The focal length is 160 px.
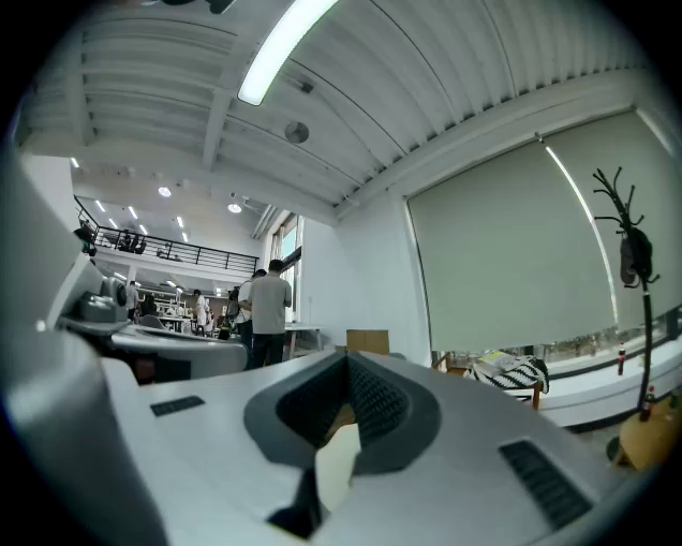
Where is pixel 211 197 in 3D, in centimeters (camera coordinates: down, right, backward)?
(-308.7, -534.1, -537.0)

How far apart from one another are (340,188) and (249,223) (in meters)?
6.560

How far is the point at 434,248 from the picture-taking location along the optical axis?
1536 mm

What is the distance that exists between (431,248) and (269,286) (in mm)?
1740

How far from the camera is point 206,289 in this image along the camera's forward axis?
228.07 inches

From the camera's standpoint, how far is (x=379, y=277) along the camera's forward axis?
184.5cm

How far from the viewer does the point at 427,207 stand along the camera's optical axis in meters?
1.646

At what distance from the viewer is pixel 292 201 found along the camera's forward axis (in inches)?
84.44

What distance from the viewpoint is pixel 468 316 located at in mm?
1194

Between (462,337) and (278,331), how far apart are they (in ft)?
5.841

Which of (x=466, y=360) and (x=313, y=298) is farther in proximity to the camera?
(x=313, y=298)

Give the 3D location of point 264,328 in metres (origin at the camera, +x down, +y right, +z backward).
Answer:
(0.562, -0.775, -1.514)

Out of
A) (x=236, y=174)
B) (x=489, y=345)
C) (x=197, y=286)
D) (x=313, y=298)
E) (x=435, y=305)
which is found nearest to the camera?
(x=489, y=345)

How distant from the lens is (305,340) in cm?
261.2

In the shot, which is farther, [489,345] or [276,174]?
[276,174]

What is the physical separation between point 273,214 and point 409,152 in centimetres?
545.7

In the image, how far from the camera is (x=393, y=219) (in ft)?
5.975

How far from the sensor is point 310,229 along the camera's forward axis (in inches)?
135.75

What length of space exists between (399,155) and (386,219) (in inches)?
32.53

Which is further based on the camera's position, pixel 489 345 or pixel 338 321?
pixel 338 321

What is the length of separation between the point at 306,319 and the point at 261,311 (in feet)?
4.848

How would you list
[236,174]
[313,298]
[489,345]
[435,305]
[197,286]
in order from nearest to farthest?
[489,345], [435,305], [236,174], [313,298], [197,286]

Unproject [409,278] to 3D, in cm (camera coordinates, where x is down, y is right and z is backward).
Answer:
(5.3, 67.5, -153.7)
